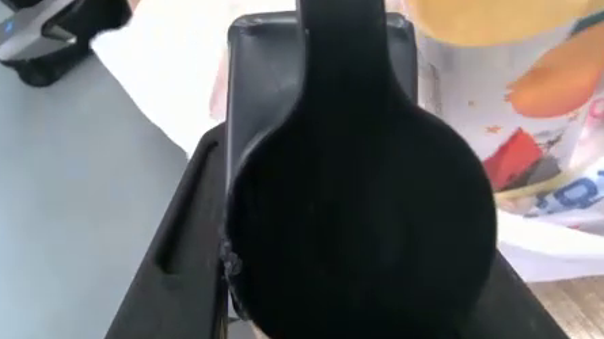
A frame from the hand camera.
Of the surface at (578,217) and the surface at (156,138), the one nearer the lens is the surface at (578,217).
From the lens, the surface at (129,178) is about 1.27 m away.
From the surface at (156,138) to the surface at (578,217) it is 1.26 m.
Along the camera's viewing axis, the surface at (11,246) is 1.27 m out.
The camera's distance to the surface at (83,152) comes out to 1.38 m.
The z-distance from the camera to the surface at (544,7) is 0.12 m.
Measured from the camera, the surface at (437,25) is 0.13 m away.
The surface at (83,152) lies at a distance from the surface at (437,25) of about 1.45 m.
